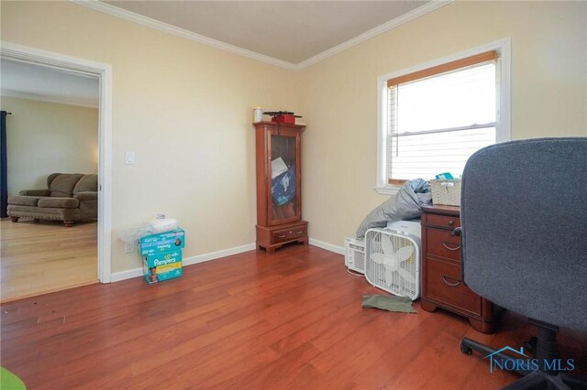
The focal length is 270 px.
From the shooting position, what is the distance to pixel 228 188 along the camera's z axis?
3.29 m

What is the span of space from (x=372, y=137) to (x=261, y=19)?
5.26ft

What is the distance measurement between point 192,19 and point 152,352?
2801 mm

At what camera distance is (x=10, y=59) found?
214 centimetres

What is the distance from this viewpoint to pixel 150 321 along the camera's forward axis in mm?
1850

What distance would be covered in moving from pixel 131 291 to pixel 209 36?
2662mm

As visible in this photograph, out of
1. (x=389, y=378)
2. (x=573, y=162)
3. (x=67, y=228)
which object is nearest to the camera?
(x=573, y=162)

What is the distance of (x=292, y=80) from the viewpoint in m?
3.83

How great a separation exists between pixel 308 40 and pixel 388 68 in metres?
0.95

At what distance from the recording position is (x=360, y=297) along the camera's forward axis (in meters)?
2.18

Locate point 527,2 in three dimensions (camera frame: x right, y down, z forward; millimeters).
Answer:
(1658, -1366, 1941)

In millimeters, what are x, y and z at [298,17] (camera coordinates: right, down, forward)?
(48, -1688, 2609)

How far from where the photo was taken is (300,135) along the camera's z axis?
12.1ft

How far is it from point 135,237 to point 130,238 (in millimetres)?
38

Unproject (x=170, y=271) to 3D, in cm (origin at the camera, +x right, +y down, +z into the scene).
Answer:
(-117, 72, 259)

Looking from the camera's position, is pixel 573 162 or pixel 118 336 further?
pixel 118 336

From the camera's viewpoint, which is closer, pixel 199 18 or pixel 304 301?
pixel 304 301

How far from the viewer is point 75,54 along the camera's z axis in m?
2.31

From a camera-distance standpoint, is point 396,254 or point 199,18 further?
point 199,18

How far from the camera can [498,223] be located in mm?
1021

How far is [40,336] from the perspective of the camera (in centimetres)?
168

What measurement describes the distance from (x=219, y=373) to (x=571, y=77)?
110 inches

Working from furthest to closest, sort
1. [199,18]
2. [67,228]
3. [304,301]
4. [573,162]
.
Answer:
[67,228] > [199,18] > [304,301] > [573,162]
